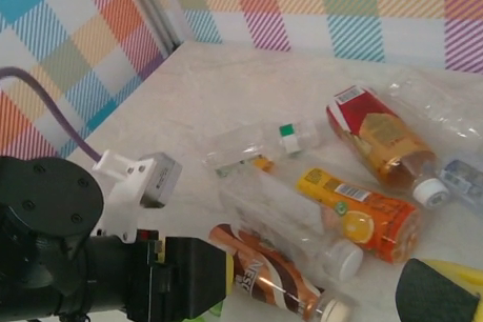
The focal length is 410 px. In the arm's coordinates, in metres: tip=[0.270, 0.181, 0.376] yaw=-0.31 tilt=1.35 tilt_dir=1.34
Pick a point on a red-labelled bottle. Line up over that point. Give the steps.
Red-labelled bottle: pixel (379, 132)
Where the gripper would land: below the picture
Offset right in the picture ≈ 0.123 m
Offset up in the picture ≈ 0.318 m
Picture right, in the arm's axes = (cos(yaw), sin(yaw)) = (cos(-0.31), sin(-0.31)) = (0.952, -0.305)
Picture up, in the arm's axes = (-sin(yaw), cos(yaw)) = (0.305, 0.952)
Move = offset right * picture right + offset up * picture up = 0.123 * (0.952, -0.305) + 0.318 * (0.305, 0.952) = (0.214, 0.265) m
New position = tip + move = (0.270, 0.181) + (0.214, 0.265) = (0.484, 0.446) m
Distance to move = sqrt(0.214^2 + 0.265^2) = 0.341 m
Lined up already (within 0.02 m)? 0.341 >= 0.02, so no
